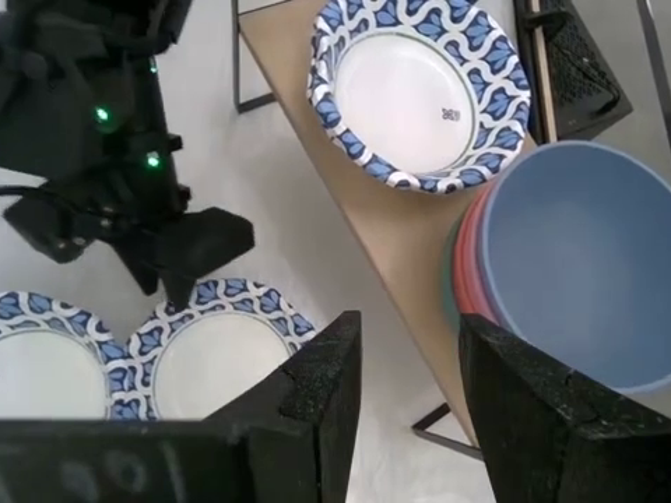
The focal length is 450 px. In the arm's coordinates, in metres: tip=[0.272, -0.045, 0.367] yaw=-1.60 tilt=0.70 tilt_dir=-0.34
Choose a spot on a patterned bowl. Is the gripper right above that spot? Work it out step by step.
Patterned bowl: pixel (418, 88)
Where the gripper would land: (289, 377)
Offset right in the picture ~ 0.081 m
Offset up in the picture ~ 0.235 m
Picture right, in the arm's axes = (cos(yaw), sin(yaw)) = (cos(-1.60), sin(-1.60)) = (-0.029, -1.000)
Picture up, in the arm's axes = (-sin(yaw), cos(yaw)) = (1.000, -0.029)
Move = offset right * picture right + offset up * picture up = 0.081 * (-0.029, -1.000) + 0.235 * (1.000, -0.029) = (0.233, -0.088) m
New position = tip + move = (0.272, -0.045) + (0.233, -0.088) = (0.505, -0.133) m
Length of the move = sqrt(0.233**2 + (-0.088)**2) = 0.249 m
Lined up (within 0.02 m)? 0.249 >= 0.02, so no
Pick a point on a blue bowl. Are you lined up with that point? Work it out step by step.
Blue bowl: pixel (599, 280)
Where the gripper would land: (289, 377)
Offset right in the picture ~ 0.185 m
Offset up in the picture ~ 0.059 m
Picture right, in the arm's axes = (cos(yaw), sin(yaw)) = (cos(-1.60), sin(-1.60)) = (-0.029, -1.000)
Picture up, in the arm's axes = (-sin(yaw), cos(yaw)) = (1.000, -0.029)
Move = offset right * picture right + offset up * picture up = 0.185 * (-0.029, -1.000) + 0.059 * (1.000, -0.029) = (0.054, -0.187) m
New position = tip + move = (0.272, -0.045) + (0.054, -0.187) = (0.326, -0.232) m
Length of the move = sqrt(0.054**2 + (-0.187)**2) = 0.195 m
Lined up (within 0.02 m)? 0.195 >= 0.02, so no
